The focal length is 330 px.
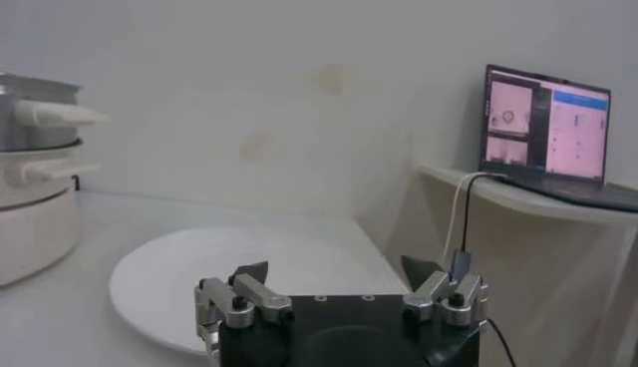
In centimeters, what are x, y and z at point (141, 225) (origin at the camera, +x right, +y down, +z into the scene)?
(-31.5, 6.7, 57.0)

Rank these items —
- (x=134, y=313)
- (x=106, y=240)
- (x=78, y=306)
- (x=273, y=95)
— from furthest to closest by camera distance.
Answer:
(x=273, y=95) → (x=106, y=240) → (x=78, y=306) → (x=134, y=313)

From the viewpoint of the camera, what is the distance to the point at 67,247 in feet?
1.380

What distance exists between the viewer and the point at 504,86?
0.761m

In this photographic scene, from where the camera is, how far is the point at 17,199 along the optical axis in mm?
340

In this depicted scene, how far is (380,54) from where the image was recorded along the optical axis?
73.4 centimetres

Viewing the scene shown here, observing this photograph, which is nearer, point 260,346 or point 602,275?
point 260,346

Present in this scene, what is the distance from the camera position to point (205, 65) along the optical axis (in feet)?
2.234

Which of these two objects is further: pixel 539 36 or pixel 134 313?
pixel 539 36

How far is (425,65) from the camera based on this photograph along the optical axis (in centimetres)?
75.8

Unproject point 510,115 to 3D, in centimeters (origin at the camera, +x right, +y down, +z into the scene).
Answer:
(43.6, -16.7, 76.1)

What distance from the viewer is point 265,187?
29.68 inches

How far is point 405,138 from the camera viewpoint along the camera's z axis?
2.580 ft

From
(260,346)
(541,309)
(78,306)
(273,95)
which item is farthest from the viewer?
(541,309)

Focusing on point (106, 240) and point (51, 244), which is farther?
point (106, 240)

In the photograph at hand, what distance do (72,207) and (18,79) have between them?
0.174 m

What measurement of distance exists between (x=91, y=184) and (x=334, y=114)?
0.543 meters

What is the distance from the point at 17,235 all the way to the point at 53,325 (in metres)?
0.110

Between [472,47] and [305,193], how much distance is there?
0.518 m

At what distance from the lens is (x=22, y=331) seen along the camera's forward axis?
30.0cm

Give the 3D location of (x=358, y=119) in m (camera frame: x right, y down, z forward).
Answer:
(0.082, -0.156, 0.757)

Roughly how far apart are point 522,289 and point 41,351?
100.9cm

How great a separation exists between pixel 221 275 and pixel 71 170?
0.209m
